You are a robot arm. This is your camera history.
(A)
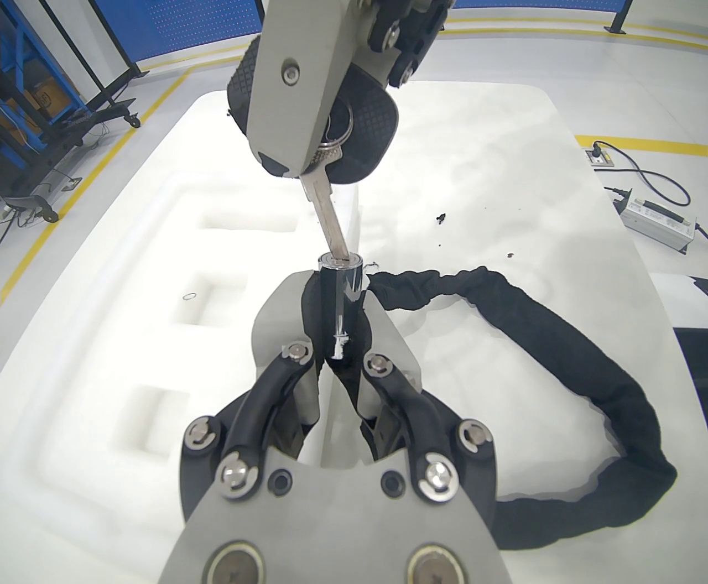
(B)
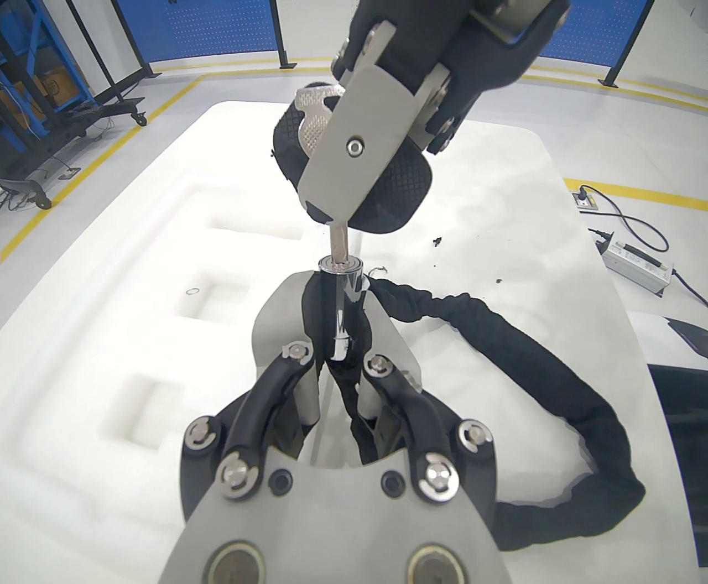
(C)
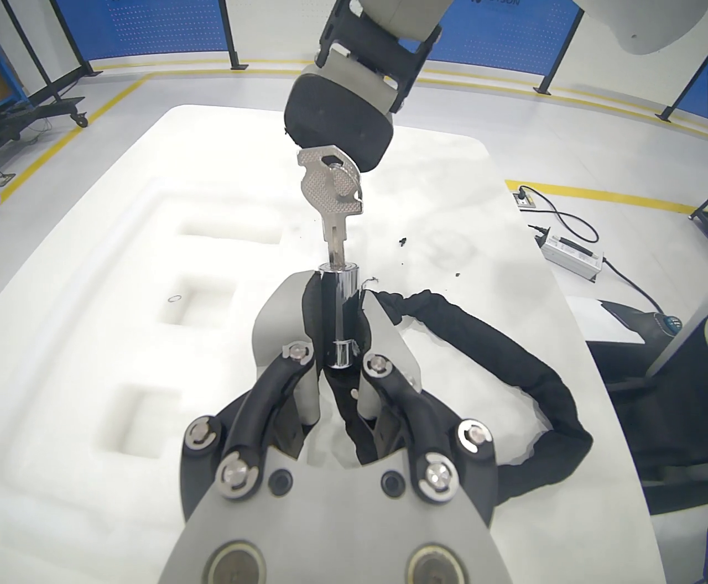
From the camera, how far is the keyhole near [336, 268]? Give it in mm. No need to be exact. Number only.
115
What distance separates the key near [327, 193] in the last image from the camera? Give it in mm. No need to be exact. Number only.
103
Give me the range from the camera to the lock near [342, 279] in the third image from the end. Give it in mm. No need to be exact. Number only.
109
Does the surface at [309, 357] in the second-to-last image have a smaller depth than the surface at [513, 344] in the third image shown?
Yes
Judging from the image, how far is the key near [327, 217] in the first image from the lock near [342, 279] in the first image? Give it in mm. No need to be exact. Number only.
26
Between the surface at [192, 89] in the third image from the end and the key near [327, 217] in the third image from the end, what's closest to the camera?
key near [327, 217] in the third image from the end
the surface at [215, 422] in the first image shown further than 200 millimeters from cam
No
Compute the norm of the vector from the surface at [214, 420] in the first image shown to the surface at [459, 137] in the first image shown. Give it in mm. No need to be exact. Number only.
414
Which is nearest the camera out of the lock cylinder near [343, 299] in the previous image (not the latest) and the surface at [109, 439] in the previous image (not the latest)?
lock cylinder near [343, 299] in the previous image (not the latest)
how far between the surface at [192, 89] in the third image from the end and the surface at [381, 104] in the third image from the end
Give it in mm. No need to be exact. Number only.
2891
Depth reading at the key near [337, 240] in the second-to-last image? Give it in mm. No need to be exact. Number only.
107
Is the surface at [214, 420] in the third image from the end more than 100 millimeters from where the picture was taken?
No
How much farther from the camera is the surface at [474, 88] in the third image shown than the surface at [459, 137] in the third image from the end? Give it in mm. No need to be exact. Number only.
2005
